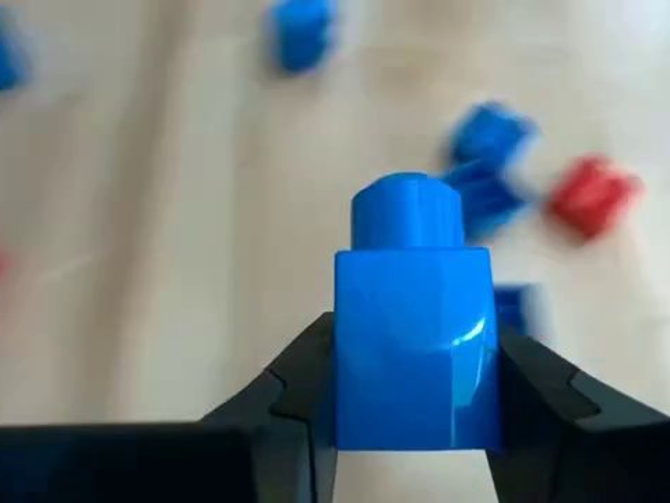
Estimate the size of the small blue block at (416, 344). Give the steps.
True span: about 5.6 cm
Edge pixels: (415, 172), (418, 449)
Apparent span = sqrt((418 - 415)^2 + (449 - 172)^2) = 277 px
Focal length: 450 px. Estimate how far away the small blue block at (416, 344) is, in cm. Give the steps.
Depth = focal length * true span / apparent span = 450 * 5.6 / 277 = 9.1 cm
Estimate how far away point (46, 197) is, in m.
0.21
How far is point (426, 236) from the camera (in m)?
0.09
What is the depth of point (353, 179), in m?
0.23
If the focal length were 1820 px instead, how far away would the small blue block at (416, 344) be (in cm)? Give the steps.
Depth = focal length * true span / apparent span = 1820 * 5.6 / 277 = 36.8 cm
